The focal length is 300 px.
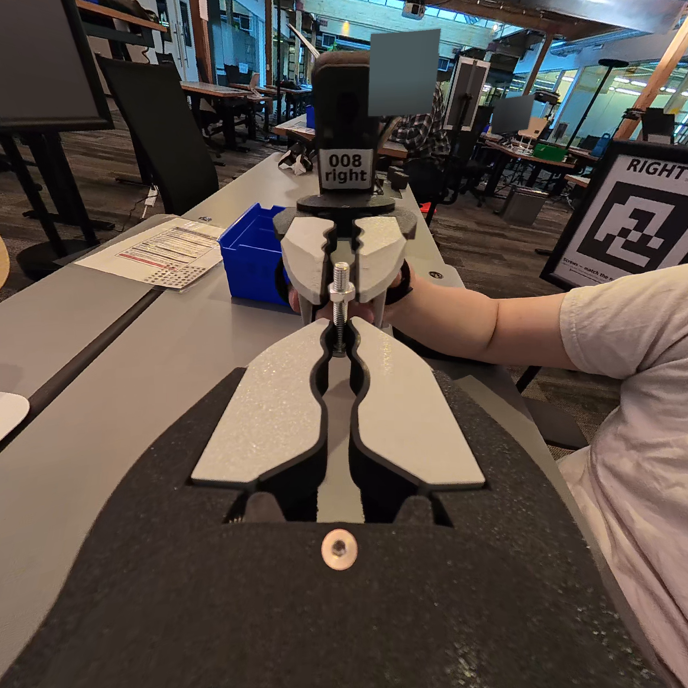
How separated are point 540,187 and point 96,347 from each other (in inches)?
245.69

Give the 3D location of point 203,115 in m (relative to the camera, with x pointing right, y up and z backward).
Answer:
(-1.862, 3.028, -3.902)

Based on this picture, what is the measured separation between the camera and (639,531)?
30.2cm

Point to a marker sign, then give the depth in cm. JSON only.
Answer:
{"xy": [635, 222], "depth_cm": 59.8}

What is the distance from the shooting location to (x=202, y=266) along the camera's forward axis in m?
0.572

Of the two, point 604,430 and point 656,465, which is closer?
point 656,465

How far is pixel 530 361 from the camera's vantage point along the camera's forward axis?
0.411 metres

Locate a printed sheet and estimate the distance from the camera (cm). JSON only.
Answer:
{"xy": [167, 249], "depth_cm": 60.0}

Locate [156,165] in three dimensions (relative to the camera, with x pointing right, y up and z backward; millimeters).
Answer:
(-610, 584, -962)

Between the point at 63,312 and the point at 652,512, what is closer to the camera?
the point at 652,512

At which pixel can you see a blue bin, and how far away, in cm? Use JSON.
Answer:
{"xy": [249, 261], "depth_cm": 46.1}

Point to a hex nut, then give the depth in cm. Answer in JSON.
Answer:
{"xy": [341, 290], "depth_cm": 11.5}

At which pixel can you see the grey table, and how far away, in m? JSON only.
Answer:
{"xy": [141, 369], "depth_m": 0.370}

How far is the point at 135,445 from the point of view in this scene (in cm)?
30.0

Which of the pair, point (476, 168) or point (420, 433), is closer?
point (420, 433)

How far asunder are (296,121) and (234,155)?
2.839 metres

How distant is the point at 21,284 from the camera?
152.8cm

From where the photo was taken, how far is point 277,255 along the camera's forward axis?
1.465ft

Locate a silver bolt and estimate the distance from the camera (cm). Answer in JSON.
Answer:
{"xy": [340, 315], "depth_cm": 12.4}

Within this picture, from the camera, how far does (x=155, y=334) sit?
0.418 m

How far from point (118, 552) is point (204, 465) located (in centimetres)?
1.9

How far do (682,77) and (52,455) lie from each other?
8345mm

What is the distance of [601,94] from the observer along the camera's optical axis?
15.991 feet
